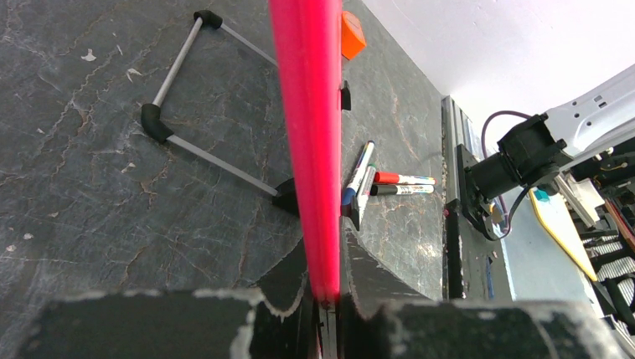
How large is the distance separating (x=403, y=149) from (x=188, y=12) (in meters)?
0.298

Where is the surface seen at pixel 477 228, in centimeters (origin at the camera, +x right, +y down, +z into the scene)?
(22.9, 7.1, 51.0)

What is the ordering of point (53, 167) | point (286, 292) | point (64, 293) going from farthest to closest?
point (53, 167) > point (64, 293) > point (286, 292)

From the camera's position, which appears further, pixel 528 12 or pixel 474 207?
pixel 528 12

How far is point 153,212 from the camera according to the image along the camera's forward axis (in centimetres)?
20.2

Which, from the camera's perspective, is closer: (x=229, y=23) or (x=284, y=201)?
(x=284, y=201)

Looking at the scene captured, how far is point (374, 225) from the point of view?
0.343m

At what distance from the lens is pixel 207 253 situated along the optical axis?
0.211 m

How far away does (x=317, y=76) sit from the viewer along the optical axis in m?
0.047

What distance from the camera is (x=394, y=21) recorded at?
75.2 centimetres

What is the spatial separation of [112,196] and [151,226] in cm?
2.4

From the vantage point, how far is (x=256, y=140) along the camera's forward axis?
28.9 centimetres

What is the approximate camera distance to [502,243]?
557 mm

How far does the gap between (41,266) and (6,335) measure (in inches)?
1.09

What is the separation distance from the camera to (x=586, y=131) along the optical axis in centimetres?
45.6

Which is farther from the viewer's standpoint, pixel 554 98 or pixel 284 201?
pixel 554 98

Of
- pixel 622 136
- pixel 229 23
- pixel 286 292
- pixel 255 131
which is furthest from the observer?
pixel 622 136

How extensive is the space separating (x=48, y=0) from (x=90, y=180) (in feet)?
0.404

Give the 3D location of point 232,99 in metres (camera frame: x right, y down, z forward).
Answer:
(-0.068, -0.064, 0.294)

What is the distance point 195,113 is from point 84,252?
0.121 meters

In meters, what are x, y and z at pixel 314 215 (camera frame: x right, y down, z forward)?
(0.000, 0.006, 0.062)

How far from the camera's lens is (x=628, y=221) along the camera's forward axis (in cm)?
295.2

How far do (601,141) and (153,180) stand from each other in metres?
0.541
